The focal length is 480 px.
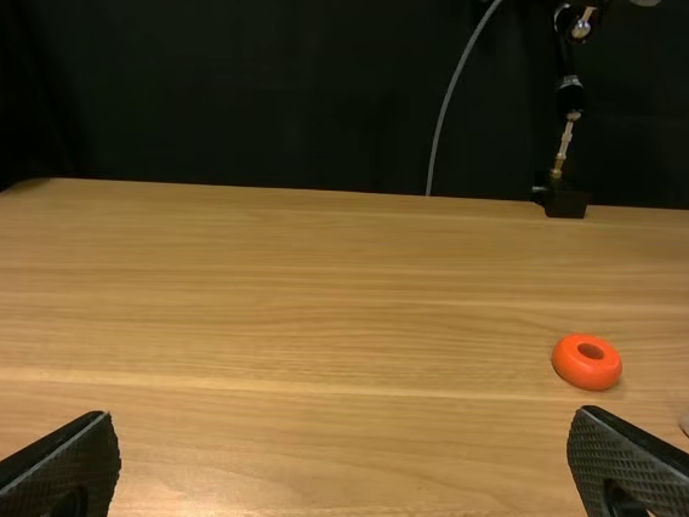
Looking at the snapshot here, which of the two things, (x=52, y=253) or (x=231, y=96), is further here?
(x=231, y=96)

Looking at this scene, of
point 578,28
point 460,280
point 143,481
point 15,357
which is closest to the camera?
point 143,481

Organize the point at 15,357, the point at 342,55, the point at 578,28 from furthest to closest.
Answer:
the point at 342,55 → the point at 578,28 → the point at 15,357

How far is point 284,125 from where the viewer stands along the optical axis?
0.68 m

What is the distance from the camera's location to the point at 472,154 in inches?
27.42

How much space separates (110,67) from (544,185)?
1.952 ft

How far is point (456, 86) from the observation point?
0.65 meters

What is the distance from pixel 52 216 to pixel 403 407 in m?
0.44

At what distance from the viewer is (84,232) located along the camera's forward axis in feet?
1.57

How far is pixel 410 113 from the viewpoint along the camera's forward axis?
67.0 centimetres

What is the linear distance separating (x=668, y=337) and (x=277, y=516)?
333mm

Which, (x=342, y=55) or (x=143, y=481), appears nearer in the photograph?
(x=143, y=481)

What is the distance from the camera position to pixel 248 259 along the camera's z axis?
45.0cm

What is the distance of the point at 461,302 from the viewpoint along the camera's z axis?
0.41 metres

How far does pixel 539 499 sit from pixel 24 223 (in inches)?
20.77

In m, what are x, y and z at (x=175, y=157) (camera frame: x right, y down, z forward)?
(-0.251, -0.150, 0.700)

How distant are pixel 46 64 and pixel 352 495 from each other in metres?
0.69

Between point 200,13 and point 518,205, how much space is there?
476 millimetres

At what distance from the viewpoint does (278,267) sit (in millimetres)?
439

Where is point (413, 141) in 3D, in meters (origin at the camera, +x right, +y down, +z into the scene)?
(0.098, -0.169, 0.689)

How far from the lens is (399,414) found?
29.2 cm

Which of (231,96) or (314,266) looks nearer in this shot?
(314,266)

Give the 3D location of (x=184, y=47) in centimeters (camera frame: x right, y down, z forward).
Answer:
(-21.2, -28.0, 62.7)
